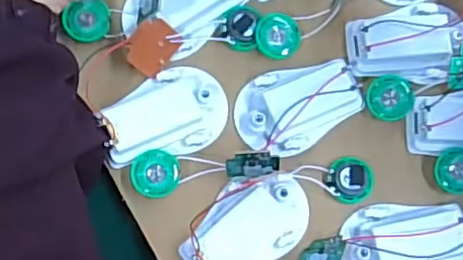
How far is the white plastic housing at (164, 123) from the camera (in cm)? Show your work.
Opposite edges: (103, 124), (228, 101)
Actual size ~ 7.6 cm
Size in pixels = sqrt((228 - 103)**2 + (124 - 101)**2) = 127 px
Focal length ~ 590 px
Depth = focal length * actual size / size in pixels = 590 * 7.6 / 127 = 35.3 cm
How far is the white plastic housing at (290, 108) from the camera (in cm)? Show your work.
Opposite edges: (234, 123), (362, 99)
Actual size ~ 8.1 cm
Size in pixels = sqrt((362 - 234)**2 + (123 - 99)**2) = 130 px
Depth = focal length * actual size / size in pixels = 590 * 8.1 / 130 = 36.8 cm
